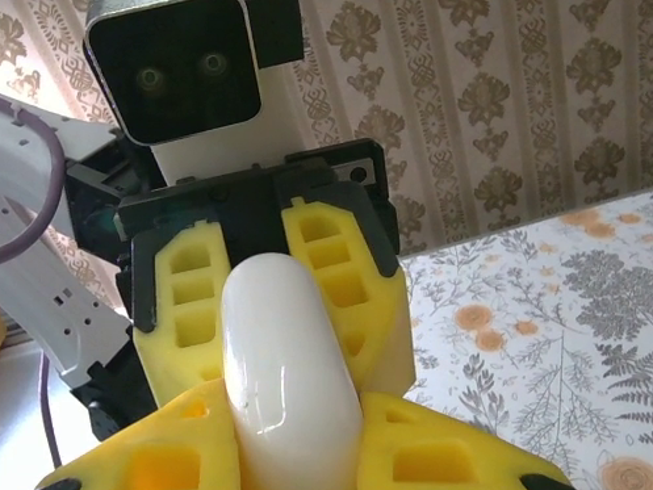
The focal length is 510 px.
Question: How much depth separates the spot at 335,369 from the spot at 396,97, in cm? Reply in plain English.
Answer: My estimate is 59.8 cm.

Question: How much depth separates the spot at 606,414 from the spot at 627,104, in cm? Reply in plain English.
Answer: My estimate is 26.3 cm.

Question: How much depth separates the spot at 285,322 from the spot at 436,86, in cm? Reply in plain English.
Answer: My estimate is 58.9 cm.

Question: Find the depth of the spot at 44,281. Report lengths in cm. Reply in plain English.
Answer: It's roughly 40.1 cm from the lens.

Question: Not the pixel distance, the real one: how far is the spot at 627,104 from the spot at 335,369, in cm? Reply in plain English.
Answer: Around 76.7 cm, point to point.

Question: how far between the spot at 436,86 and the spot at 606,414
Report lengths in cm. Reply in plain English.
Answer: Roughly 42.8 cm.

